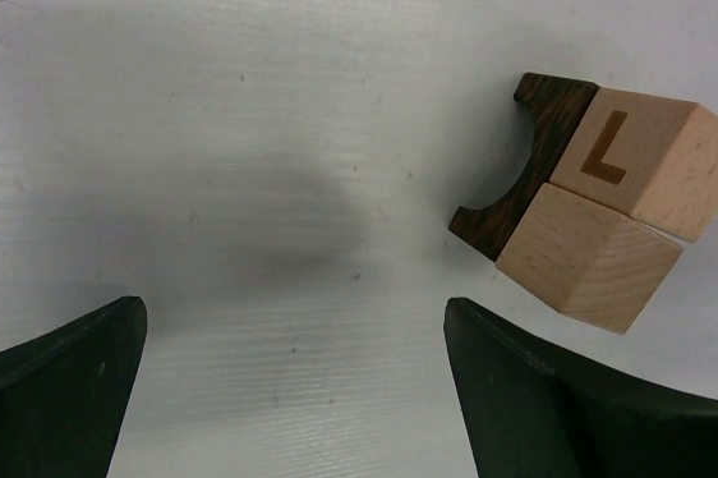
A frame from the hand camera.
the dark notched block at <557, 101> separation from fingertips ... 10.8 cm.
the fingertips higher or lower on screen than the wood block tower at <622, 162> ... Lower.
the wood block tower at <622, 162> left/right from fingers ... Right 8.8 cm.
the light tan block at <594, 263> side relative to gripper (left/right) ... Right.
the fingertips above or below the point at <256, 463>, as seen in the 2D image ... Above.
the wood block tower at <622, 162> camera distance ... 12.9 cm.
